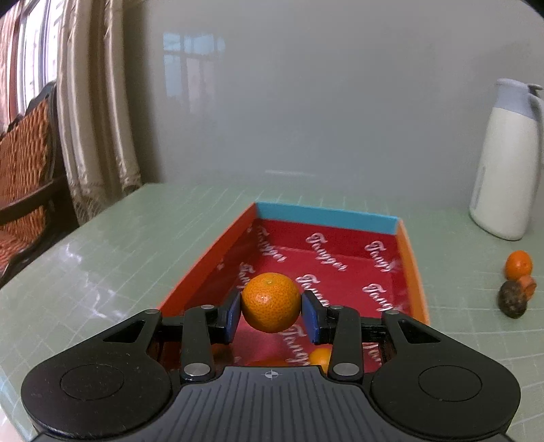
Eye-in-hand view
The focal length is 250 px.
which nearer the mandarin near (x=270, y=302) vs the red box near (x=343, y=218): mandarin
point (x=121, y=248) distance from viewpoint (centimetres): 30.5
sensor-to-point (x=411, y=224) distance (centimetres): 34.1
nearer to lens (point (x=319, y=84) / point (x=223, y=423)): point (x=223, y=423)
